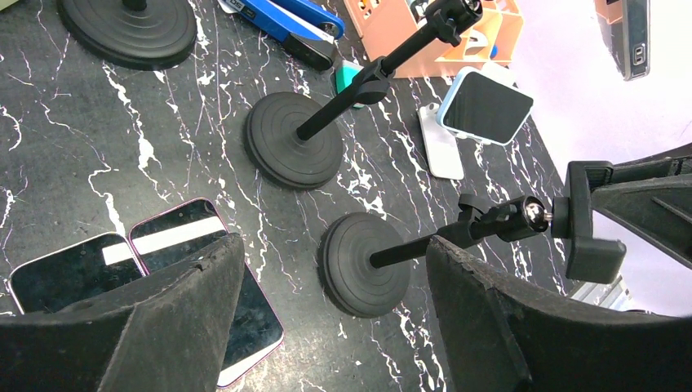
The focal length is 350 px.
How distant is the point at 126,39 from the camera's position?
30.7 cm

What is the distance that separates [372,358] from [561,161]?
2.009 ft

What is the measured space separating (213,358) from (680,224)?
280 millimetres

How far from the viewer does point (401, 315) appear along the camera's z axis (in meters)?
0.39

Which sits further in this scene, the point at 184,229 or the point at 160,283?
the point at 184,229

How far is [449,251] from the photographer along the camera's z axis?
0.387 feet

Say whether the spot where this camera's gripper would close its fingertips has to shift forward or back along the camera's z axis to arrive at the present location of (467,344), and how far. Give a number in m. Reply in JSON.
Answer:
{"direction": "back", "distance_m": 0.049}

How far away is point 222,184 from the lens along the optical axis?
1.079 feet

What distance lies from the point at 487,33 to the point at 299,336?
22.37 inches

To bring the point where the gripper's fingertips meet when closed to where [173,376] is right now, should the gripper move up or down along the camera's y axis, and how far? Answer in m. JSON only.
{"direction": "down", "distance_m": 0.026}

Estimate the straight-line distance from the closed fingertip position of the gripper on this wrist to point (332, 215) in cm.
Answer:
23.6

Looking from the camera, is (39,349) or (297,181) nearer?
(39,349)

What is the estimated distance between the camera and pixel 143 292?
0.08 meters

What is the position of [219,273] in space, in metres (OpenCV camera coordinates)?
(-0.040, 0.025, 0.118)

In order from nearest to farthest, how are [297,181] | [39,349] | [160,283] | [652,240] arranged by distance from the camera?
[39,349], [160,283], [652,240], [297,181]

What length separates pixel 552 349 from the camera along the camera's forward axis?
6.1 cm

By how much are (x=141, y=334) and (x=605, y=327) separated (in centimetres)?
8.2

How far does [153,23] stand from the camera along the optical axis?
1.062 ft

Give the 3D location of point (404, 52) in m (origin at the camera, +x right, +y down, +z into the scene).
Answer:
(0.047, -0.106, 0.253)

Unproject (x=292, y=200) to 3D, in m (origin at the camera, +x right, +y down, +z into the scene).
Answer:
(-0.048, 0.001, 0.364)

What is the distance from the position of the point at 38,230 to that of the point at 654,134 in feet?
2.79

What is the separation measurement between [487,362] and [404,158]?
40.3 cm

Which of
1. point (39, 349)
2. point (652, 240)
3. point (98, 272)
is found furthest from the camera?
point (98, 272)

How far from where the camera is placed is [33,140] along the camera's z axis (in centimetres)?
26.1

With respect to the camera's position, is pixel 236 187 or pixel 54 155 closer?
pixel 54 155

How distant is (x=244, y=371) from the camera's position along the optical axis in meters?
0.29

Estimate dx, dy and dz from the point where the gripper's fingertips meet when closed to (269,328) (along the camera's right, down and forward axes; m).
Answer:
(-0.058, 0.094, 0.155)
